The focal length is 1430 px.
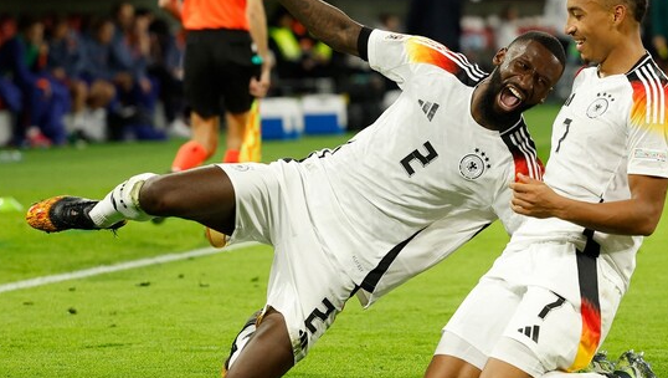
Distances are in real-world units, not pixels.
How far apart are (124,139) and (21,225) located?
9.73 metres

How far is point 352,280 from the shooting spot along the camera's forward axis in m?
6.08

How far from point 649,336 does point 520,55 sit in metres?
2.16

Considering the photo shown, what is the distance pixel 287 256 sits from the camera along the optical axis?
242 inches

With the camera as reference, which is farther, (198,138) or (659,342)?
(198,138)

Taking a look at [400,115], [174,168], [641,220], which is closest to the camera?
[641,220]

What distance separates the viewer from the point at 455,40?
19799 mm

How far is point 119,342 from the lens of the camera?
23.0 feet

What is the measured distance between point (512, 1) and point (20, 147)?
1585 cm

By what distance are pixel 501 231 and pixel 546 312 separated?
6.10m

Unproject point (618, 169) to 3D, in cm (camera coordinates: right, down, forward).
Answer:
(108, -7, 542)

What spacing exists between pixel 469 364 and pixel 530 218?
2.11ft

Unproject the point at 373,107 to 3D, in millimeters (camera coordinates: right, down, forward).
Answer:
(613, -1274, 22401)

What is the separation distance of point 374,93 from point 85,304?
14686mm

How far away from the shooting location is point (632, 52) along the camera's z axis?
553 cm

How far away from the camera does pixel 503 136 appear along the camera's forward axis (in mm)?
5874

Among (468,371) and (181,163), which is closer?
(468,371)

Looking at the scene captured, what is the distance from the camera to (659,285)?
8809 mm

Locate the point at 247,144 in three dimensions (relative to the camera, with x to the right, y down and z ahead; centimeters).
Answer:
(-69, -35, 1146)

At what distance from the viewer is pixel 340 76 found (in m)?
23.6

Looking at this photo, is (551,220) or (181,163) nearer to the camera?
(551,220)

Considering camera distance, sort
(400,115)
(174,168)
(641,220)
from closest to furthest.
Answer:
(641,220), (400,115), (174,168)

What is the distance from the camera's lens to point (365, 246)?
20.0ft
